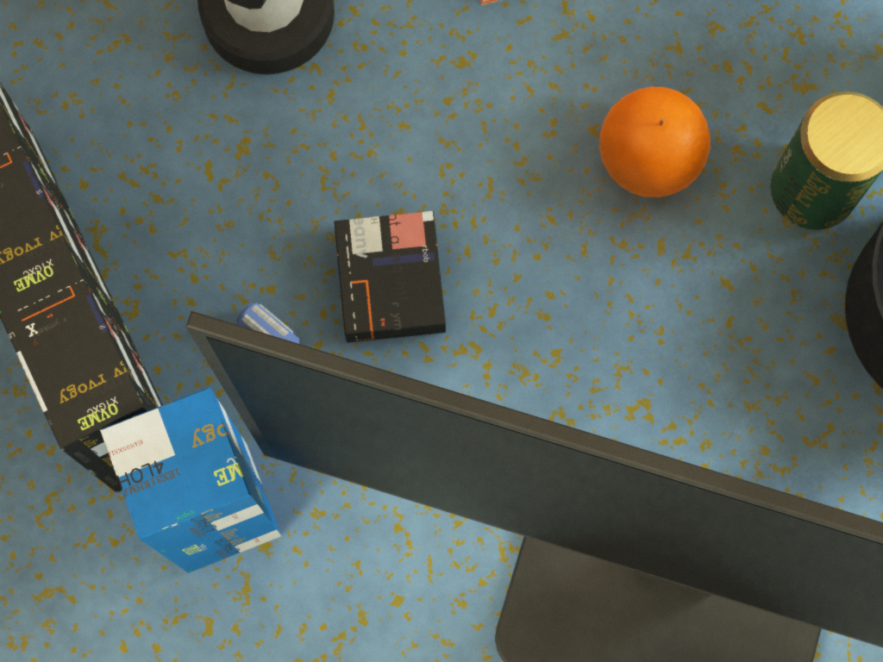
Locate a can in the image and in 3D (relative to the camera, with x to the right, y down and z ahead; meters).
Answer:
(829, 161), at (0.267, -0.116, 1.183)

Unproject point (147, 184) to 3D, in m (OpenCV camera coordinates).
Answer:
(-0.223, -0.111, 1.308)

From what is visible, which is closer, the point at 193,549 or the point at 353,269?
the point at 193,549

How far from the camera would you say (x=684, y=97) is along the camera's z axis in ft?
4.127

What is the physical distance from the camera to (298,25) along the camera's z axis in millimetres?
1301

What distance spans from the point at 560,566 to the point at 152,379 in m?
0.329

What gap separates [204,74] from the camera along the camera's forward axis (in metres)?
1.329

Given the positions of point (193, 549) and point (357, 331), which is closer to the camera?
point (193, 549)

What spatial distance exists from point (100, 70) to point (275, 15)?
6.06 inches

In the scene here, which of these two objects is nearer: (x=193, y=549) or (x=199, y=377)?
(x=193, y=549)

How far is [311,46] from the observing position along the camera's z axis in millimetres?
1309

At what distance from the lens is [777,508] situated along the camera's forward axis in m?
0.784

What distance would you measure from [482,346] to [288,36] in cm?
27.6

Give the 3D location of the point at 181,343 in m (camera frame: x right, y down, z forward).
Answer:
(-0.193, 0.009, 1.278)

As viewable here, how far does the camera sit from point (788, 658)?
3.981 feet

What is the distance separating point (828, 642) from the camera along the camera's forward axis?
122.6 cm

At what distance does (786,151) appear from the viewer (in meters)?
1.244

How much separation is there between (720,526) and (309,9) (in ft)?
1.973
